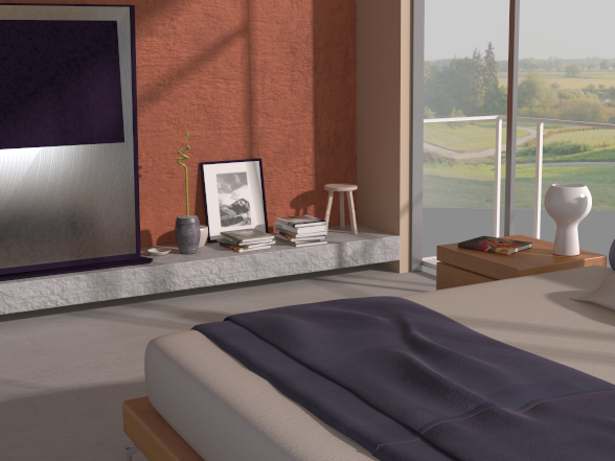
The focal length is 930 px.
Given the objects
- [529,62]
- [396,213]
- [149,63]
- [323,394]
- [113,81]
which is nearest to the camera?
[323,394]

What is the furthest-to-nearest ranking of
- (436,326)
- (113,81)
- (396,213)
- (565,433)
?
(396,213), (113,81), (436,326), (565,433)

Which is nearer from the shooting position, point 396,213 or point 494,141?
point 396,213

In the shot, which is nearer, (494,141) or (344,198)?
(344,198)

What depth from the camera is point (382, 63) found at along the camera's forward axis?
6.53 m

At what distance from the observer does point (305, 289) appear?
620 cm

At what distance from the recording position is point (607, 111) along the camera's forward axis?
73.0ft

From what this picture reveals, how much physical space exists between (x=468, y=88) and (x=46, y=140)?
18471 mm

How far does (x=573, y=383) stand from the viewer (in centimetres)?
272

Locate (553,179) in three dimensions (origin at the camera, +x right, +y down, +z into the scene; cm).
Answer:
(607, -126, 2280)

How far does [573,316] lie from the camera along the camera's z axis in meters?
3.48

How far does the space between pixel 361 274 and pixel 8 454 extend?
334cm

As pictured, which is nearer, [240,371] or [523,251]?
[240,371]

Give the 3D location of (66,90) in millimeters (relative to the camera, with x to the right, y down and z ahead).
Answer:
(-1418, -825, 5442)

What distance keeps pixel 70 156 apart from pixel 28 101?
0.39m

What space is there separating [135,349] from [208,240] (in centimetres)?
152

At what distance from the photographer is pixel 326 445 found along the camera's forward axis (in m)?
2.37

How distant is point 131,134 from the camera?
5.66 m

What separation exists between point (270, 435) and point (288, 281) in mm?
3958

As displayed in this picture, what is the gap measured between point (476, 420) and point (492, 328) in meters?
0.94

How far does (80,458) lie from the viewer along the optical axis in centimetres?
364

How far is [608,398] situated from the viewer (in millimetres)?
2598

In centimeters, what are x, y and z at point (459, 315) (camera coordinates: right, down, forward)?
(57, 32, 351)
